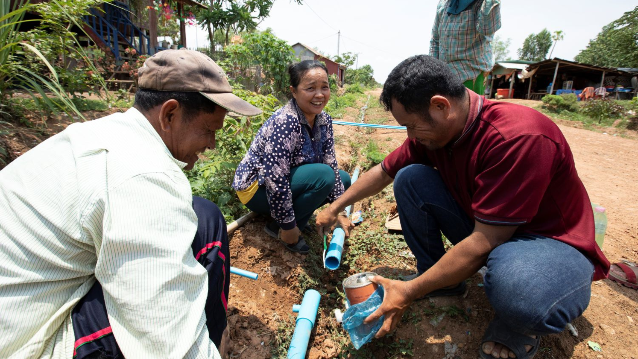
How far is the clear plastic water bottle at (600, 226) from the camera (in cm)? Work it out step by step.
Edges: (597, 204), (601, 249)
Physical size ~ 33.8 cm
Size in pixels = sqrt((601 - 597)**2 + (249 - 204)**2) = 45 px
Focal length ~ 330 px
Depth = focal length * physical size / size in pixels = 330 * 33.8 / 45 = 247.9 cm
